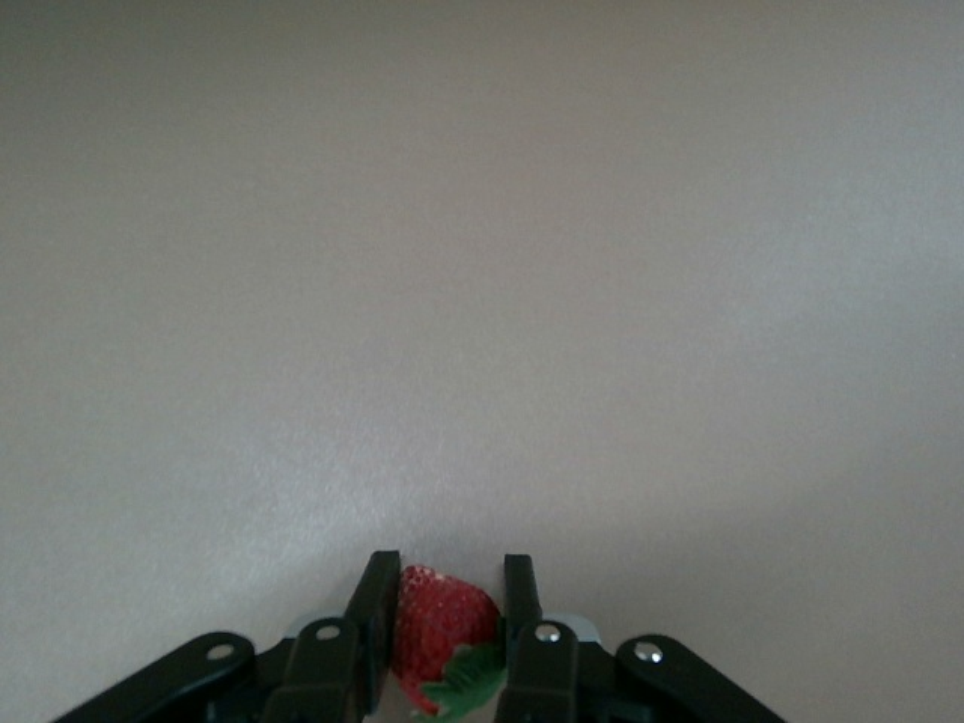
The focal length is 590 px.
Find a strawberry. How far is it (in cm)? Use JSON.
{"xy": [443, 616], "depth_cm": 13.6}
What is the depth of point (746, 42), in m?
0.25
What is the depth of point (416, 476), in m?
0.17
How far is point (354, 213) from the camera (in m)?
0.20
